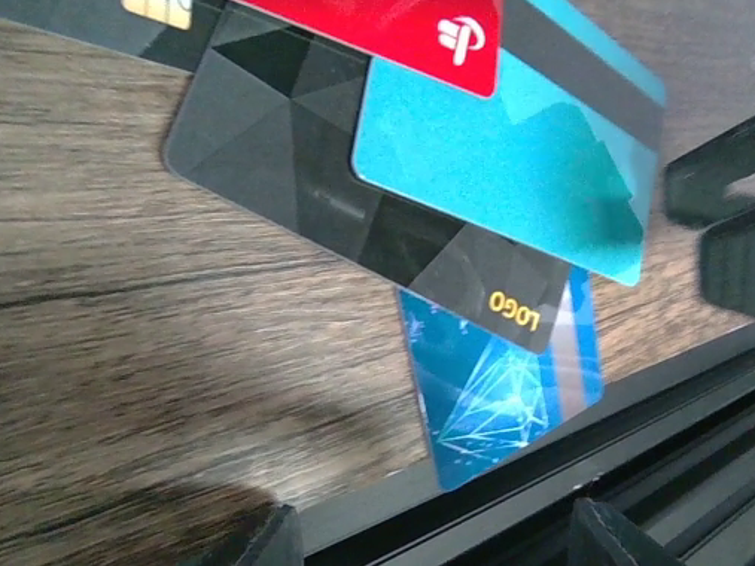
Question: Should the gripper move to the right or to the left in order to pull away from the credit card at [547, 164]?
Answer: Left

Question: To drag the credit card at [547, 164] across to the red VIP card at [428, 17], does it go up or down in the image?
Answer: Up

Question: Which way across the photo must the credit card at [547, 164] be dragged so that it reaches the red VIP card at [428, 17]? Answer right or left.
Answer: Left

Question: would the gripper's fingertips end up short of the credit card at [547, 164] after going 7 centimeters forward? Return a boolean.
Answer: False

